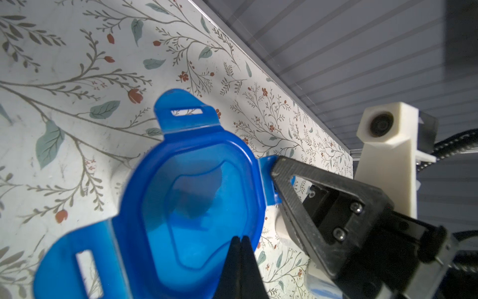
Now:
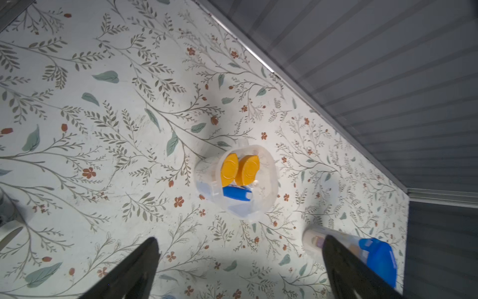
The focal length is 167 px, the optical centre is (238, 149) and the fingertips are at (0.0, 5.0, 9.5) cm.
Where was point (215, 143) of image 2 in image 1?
[142, 133]
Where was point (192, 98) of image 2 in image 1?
[82, 57]
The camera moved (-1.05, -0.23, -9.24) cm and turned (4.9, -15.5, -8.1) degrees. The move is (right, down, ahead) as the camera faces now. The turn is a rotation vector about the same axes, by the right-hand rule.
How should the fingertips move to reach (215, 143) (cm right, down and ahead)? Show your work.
In image 1: (142, 133)
Lens distortion: small
Corrected for the turn = (142, 133) rotated by (-4.9, 15.5, 8.1) degrees = (197, 139)
Disparity in x = 197 - 215 = -18 px
Pixels from centre = 197 - 238 = -41 px
Depth = (focal length · move right - pixels from centre · move ahead) / disparity = (167 · (-1.05) - (-41) · (-9.24)) / (-18) = (-175.35 - 378.84) / (-18) = -554.19 / (-18) = 30.8 cm
Right of the camera = (x - centre x) · depth / focal length = (215 - 238) · 30.8 / 167 = -4.2 cm
Down from the camera = (y - centre y) · depth / focal length = (143 - 149) · 30.8 / 167 = -1.1 cm
From the fingertips = (right, down, depth) - fingertips = (-4.2, -1.1, 30.8) - (0.0, 5.0, 9.5) = (-4.2, -6.1, 21.3) cm
Would closing now pinch that exact spot? no
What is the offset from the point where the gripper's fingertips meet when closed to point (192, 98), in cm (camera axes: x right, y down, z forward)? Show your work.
In image 1: (82, 57)
Lens distortion: small
Corrected for the turn = (82, 57) rotated by (-4.9, 15.5, 8.1) degrees = (165, 74)
Disparity in x = 165 - 192 = -27 px
Pixels from centre = 165 - 238 = -73 px
Depth = (focal length · move right - pixels from centre · move ahead) / disparity = (167 · (-1.05) - (-73) · (-9.24)) / (-27) = (-175.35 - 674.52) / (-27) = -849.87 / (-27) = 31.5 cm
Right of the camera ≈ -8.7 cm
Down from the camera ≈ -9.1 cm
From the fingertips = (right, down, depth) - fingertips = (-8.7, -9.1, 31.5) - (0.0, 5.0, 9.5) = (-8.7, -14.1, 22.0) cm
Would closing now pinch that exact spot? no
